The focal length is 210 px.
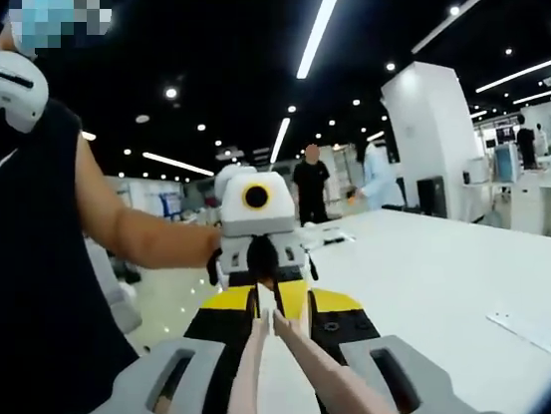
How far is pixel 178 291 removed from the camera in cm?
267.8

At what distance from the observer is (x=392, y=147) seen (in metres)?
3.734

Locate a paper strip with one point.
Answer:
[530,328]

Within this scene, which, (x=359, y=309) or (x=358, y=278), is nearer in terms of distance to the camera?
(x=359, y=309)

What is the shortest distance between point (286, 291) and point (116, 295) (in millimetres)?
1574

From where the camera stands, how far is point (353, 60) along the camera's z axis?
7.851 ft

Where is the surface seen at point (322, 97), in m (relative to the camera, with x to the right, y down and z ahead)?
(0.888, -2.096, 3.594)

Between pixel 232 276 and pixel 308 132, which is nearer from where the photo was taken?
pixel 232 276

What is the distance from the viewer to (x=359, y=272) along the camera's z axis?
79.9cm

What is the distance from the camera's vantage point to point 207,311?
83 mm

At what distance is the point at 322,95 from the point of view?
11.509ft

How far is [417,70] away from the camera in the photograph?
201.4 cm

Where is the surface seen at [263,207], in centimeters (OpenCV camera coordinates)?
(-1.2, 0.0, 21.1)

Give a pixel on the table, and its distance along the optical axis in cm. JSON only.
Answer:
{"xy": [445, 285], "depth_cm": 48.0}

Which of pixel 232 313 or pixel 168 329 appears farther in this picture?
pixel 168 329

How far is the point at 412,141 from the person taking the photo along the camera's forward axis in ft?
8.860

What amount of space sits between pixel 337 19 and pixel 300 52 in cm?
74.0

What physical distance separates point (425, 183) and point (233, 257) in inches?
117.35

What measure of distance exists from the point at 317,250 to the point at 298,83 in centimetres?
291.1
